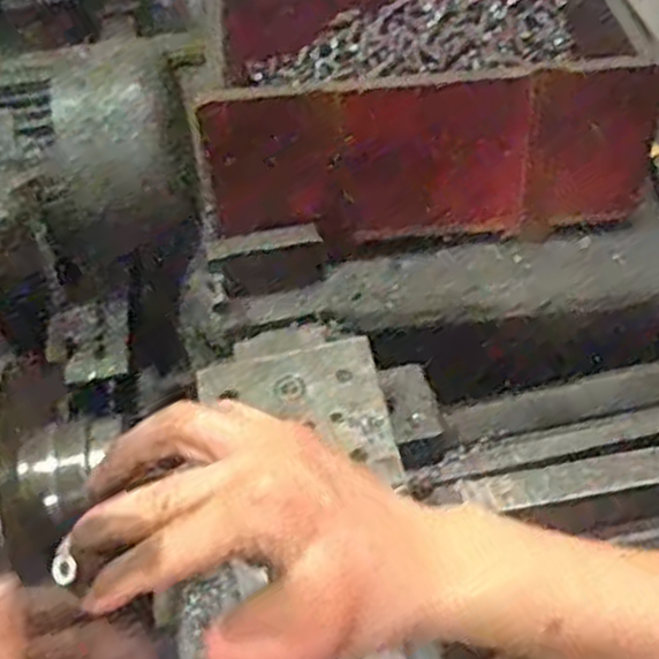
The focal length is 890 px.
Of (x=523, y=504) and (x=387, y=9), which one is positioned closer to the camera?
(x=523, y=504)

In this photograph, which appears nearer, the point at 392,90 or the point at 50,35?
the point at 392,90

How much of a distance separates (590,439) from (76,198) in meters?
0.440

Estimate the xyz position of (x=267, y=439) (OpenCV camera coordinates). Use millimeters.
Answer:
(-22, 39, 318)

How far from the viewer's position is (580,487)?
558 millimetres

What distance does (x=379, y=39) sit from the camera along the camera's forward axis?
0.797 m

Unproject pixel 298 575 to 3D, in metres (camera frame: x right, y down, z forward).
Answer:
(-0.010, 0.081, 0.293)

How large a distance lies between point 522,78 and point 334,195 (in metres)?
0.191

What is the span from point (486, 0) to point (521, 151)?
0.164 meters

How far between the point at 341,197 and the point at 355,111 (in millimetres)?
74

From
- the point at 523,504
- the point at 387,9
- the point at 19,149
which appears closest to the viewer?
the point at 523,504

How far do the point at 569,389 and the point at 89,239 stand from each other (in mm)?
400

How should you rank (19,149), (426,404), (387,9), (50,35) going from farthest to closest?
(50,35) → (387,9) → (19,149) → (426,404)

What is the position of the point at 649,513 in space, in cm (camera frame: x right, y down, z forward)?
(21.3, 12.3, 58.1)

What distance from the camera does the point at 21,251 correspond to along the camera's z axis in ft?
2.329

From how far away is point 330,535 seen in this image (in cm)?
29.4

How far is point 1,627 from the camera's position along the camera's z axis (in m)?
0.319

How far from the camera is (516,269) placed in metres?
0.746

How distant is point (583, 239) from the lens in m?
0.748

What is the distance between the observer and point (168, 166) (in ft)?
2.452

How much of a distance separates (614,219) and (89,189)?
44.1 cm

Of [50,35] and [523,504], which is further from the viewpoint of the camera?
[50,35]

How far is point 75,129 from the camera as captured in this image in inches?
27.88
